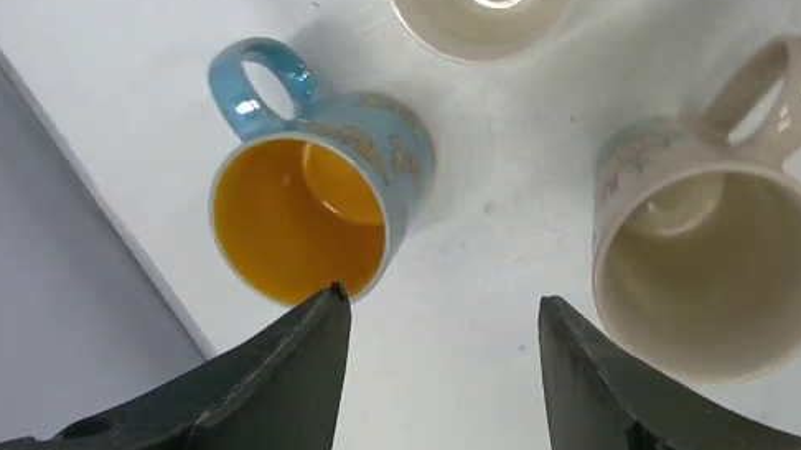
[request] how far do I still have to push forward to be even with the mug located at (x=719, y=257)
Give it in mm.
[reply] 125 millimetres
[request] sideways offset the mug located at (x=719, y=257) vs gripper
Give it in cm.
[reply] Right: 13.8 centimetres
